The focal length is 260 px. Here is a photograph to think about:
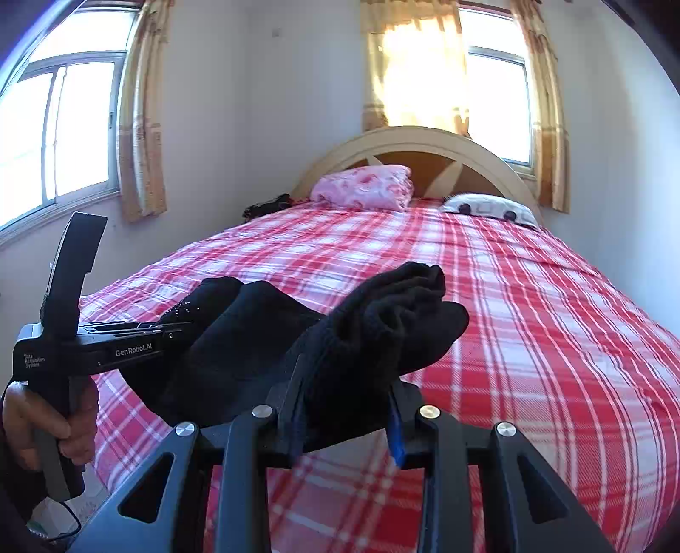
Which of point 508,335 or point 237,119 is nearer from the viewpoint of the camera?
point 508,335

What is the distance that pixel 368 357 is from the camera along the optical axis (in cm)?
9.7

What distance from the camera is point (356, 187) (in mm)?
1331

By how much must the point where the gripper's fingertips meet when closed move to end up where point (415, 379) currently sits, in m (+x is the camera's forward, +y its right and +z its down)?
(0.130, 0.075, 0.054)

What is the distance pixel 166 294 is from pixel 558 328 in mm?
799

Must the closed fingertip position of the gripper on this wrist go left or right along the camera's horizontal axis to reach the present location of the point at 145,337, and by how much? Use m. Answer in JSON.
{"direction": "left", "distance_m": 0.136}

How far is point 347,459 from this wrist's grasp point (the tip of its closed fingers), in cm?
11.6

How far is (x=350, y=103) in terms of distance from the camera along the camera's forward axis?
158.1cm

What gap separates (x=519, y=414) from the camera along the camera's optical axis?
18.8 cm

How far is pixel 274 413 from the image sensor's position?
7.4 centimetres

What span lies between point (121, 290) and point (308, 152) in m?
1.750

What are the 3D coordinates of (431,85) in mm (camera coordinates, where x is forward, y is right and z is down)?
(1334, 625, -1468)

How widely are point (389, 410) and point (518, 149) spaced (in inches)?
82.92

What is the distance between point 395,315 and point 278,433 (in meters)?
0.067

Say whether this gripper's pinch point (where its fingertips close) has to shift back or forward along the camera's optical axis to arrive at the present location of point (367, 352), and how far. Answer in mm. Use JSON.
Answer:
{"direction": "back", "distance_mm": 31}

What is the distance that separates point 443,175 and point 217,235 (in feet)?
4.783

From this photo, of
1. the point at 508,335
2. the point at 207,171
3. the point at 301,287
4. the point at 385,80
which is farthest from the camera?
the point at 207,171

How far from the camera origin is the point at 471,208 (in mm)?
1283

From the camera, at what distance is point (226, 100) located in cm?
158.0

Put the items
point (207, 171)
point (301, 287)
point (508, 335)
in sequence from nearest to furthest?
point (508, 335)
point (301, 287)
point (207, 171)

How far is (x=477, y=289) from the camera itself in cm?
49.0

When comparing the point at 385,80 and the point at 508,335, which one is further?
the point at 385,80

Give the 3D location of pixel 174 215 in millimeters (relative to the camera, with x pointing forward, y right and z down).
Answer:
(1453, -1142, -524)

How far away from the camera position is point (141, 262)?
4.155ft

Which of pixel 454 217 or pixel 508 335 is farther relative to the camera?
pixel 454 217

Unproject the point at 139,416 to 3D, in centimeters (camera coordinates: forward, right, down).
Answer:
(21.2, -24.1, 14.6)

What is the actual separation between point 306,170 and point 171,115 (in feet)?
3.820
